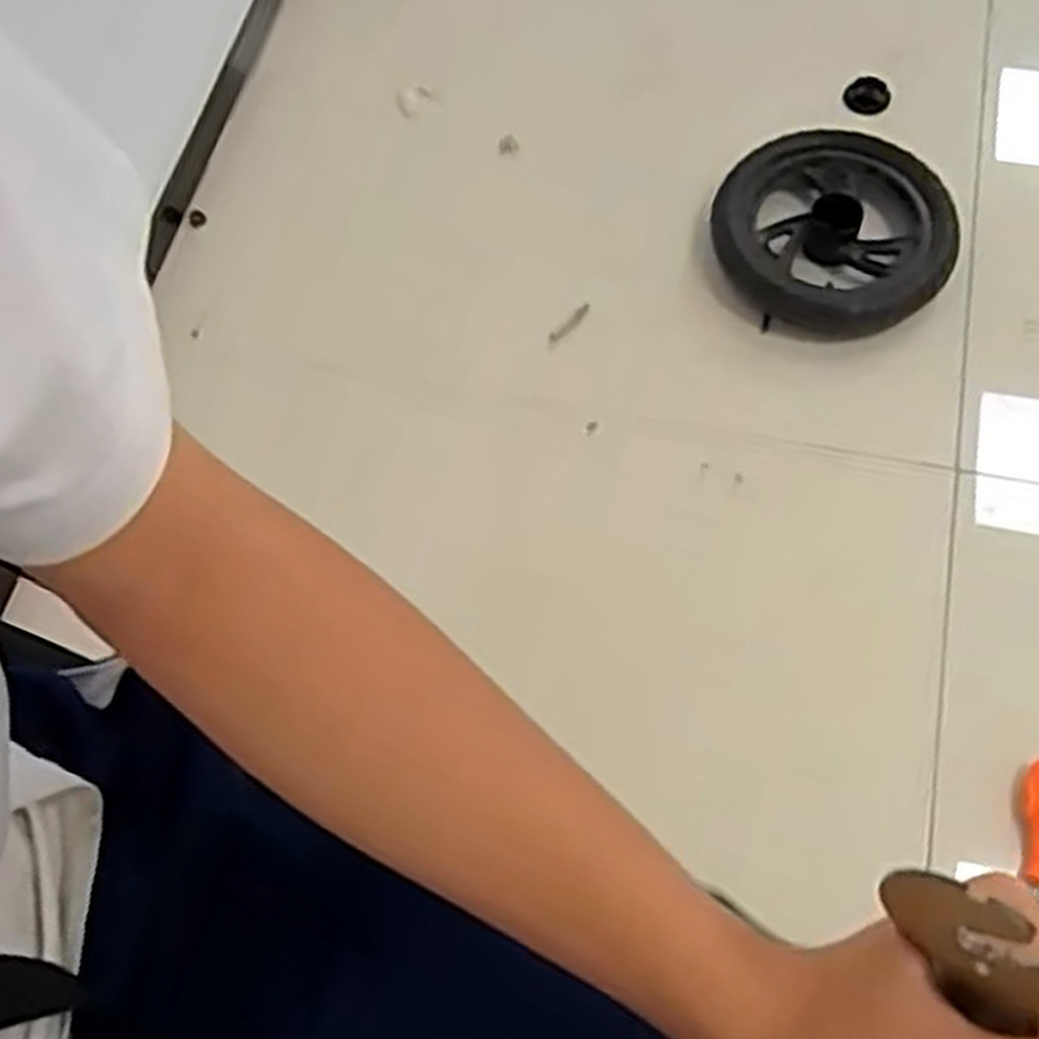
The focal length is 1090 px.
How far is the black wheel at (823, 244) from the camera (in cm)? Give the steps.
Edge pixels: (710, 234), (960, 234)
Physical span ≈ 28.3 cm
Span in pixels = 960 − 710 = 250 px
Distance from the camera = focal length × physical span / span in pixels = 1090 × 28.3 / 250 = 123.4 cm
